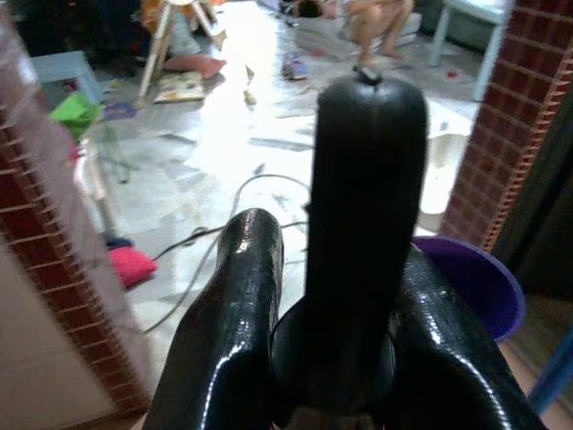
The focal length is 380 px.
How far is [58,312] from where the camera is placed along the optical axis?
0.619 meters

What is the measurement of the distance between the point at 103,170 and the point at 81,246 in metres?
0.535

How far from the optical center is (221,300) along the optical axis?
0.063 m

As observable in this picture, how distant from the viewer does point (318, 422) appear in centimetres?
6.1

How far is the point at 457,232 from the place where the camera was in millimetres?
1045

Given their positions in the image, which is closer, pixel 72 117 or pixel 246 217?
pixel 246 217

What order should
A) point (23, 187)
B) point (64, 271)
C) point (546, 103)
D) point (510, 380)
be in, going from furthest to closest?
point (546, 103) > point (64, 271) > point (23, 187) > point (510, 380)

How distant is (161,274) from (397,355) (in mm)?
1136

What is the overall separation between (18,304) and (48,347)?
0.118 m

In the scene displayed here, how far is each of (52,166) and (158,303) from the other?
593 millimetres

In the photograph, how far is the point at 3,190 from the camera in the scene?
1.558ft

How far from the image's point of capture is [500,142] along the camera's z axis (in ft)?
2.787

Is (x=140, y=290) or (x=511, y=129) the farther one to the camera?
(x=140, y=290)

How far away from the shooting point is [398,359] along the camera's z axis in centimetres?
6.2

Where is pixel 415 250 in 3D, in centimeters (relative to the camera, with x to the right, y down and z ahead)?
(2.6, 0.7, 7.6)

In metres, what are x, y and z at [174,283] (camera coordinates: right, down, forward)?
(-0.318, 0.196, 1.093)

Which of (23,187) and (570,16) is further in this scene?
(570,16)

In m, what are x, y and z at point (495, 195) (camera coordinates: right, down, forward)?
(0.492, -0.047, 0.891)

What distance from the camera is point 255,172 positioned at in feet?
5.072

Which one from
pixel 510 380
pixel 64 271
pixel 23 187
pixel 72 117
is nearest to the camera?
pixel 510 380

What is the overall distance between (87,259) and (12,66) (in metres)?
0.290

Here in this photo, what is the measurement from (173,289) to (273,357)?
1.078m

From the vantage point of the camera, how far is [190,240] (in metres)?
1.233
